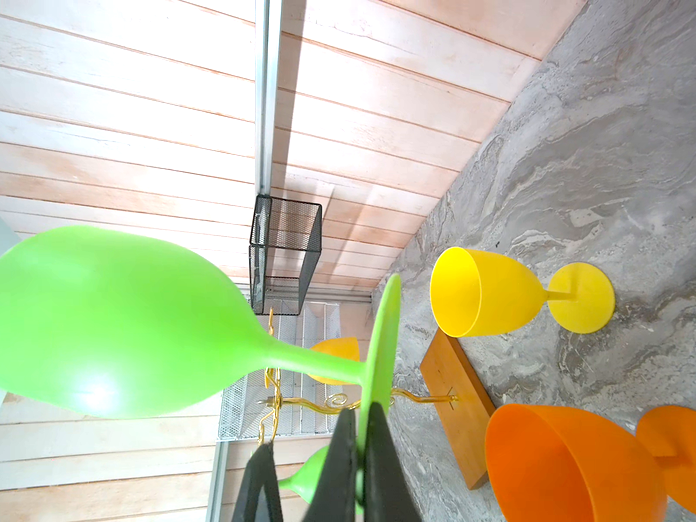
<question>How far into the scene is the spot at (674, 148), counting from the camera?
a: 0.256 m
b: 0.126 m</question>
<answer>a</answer>
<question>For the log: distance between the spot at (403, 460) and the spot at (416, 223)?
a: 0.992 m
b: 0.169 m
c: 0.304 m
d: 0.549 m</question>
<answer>d</answer>
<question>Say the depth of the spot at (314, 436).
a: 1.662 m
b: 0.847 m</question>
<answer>b</answer>
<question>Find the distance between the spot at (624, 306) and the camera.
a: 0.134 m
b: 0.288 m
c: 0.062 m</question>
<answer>b</answer>
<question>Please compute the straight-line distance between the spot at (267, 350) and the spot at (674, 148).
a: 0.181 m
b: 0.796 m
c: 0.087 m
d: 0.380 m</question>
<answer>d</answer>
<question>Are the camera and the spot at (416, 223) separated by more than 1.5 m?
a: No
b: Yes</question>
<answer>a</answer>
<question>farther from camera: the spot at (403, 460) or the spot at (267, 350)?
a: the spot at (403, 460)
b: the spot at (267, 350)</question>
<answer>a</answer>
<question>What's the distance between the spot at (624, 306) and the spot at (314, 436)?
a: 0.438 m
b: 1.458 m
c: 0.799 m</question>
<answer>c</answer>
